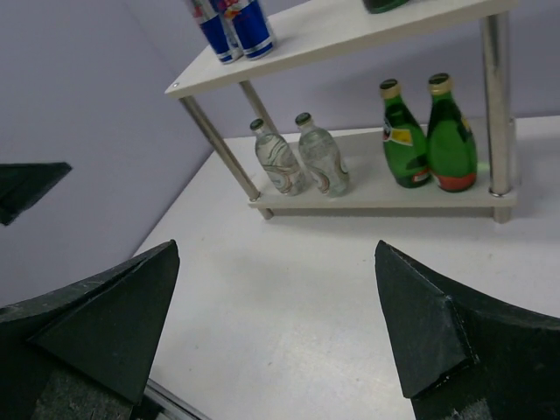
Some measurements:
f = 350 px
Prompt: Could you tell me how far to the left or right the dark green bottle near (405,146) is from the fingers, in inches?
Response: right 7.1

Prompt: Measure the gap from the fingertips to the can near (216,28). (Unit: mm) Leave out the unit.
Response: 446

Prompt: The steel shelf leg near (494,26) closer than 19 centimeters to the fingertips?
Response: nope

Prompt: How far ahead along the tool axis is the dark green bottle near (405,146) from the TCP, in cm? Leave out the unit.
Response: 32.1

